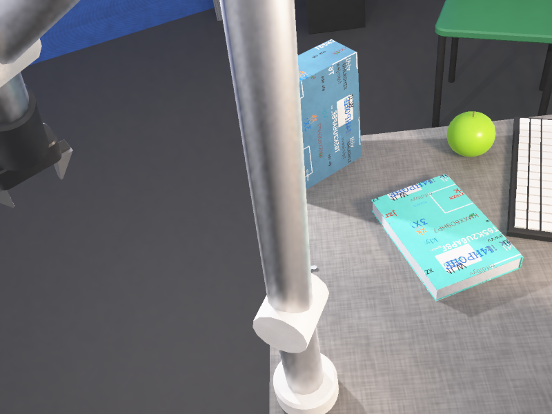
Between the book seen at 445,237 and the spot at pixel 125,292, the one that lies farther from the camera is the spot at pixel 125,292.
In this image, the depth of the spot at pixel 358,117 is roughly 99.0 centimetres.
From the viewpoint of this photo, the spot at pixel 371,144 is 107.7 centimetres away.
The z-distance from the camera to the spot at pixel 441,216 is 88.5 centimetres.
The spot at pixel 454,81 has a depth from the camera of 254.1 centimetres.
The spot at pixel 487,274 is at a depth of 81.0 centimetres.
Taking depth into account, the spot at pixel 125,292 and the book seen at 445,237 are 133.6 centimetres apart.
